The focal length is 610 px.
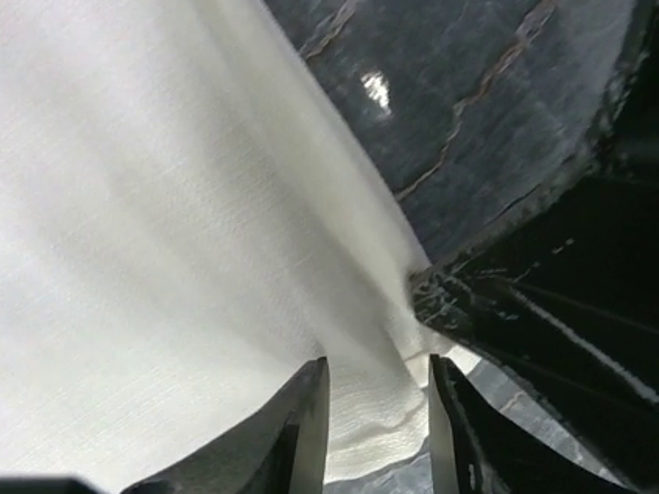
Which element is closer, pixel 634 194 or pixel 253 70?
pixel 634 194

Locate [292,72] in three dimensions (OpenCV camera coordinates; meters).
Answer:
(-0.008, -0.040, 0.146)

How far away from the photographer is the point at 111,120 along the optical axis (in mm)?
146

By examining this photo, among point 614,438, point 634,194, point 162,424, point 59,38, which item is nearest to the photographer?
point 634,194

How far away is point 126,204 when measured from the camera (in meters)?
0.15

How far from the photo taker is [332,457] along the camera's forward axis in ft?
0.56

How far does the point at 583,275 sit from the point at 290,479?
0.196 ft

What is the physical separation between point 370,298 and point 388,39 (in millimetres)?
64

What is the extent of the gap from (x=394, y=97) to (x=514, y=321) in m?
0.06

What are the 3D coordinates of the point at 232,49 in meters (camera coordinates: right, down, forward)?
(-0.021, -0.044, 0.144)

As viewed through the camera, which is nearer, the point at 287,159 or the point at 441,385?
the point at 441,385

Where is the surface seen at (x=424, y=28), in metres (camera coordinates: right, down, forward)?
(0.023, -0.051, 0.147)

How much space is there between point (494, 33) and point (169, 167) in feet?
0.28

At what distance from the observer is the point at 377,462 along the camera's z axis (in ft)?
0.58

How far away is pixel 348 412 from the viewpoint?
16.7 centimetres

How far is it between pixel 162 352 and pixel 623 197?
0.12 m

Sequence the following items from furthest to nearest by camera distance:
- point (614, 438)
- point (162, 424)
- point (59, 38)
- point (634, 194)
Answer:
point (162, 424), point (59, 38), point (614, 438), point (634, 194)

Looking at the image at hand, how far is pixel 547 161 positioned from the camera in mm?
158

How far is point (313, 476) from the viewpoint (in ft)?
0.38

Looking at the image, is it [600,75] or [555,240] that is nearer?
[555,240]

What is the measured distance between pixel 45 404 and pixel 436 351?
10.4 cm

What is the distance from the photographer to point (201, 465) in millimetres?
85

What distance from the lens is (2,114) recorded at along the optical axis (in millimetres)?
144
